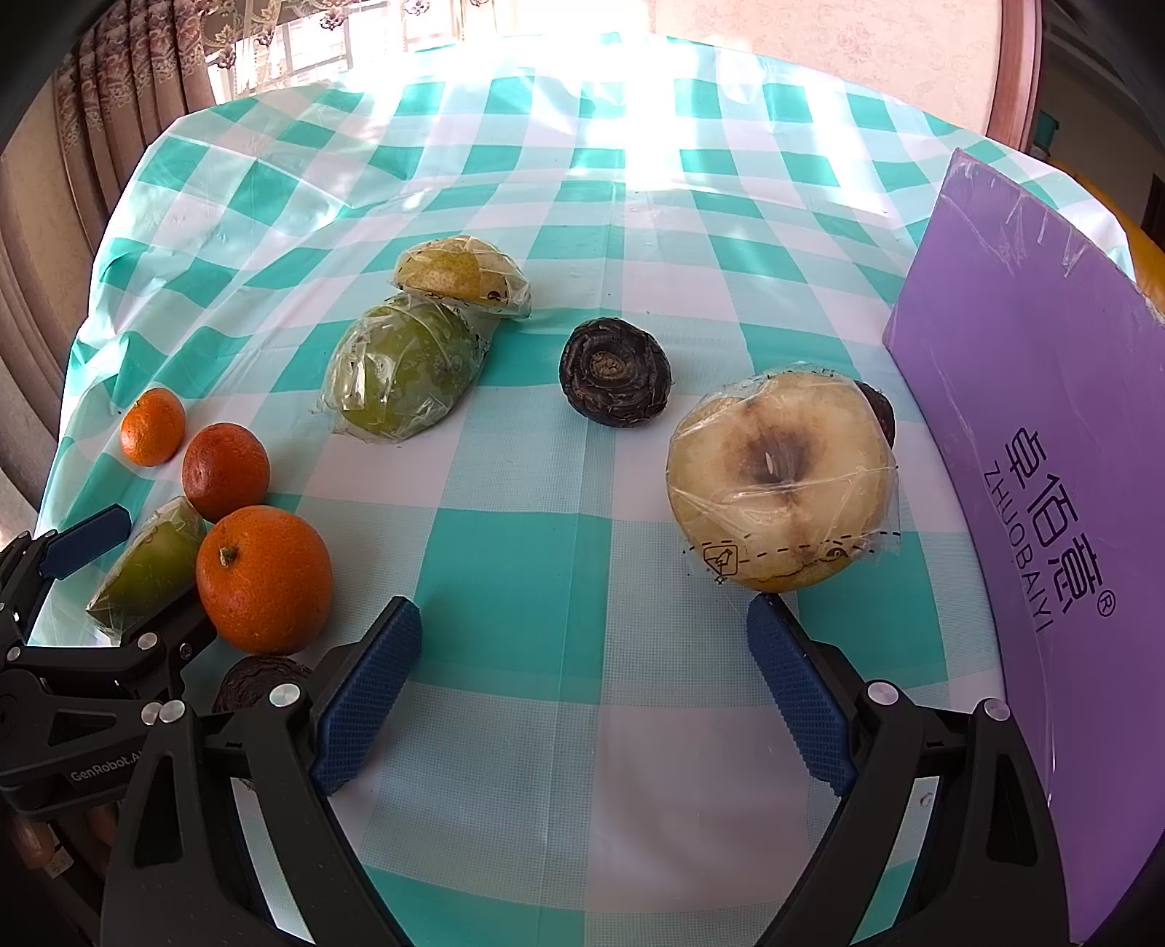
(1) Does a push to the right in the image carry the dark wrinkled fruit located at (x=612, y=369) toward or away from the green fruit located at (x=402, y=366)?
Solution: away from
(2) Suppose someone rolled the green fruit located at (x=402, y=366) directly at the dark wrinkled fruit located at (x=612, y=369). Would it head toward the left or right of the photo?
Solution: right
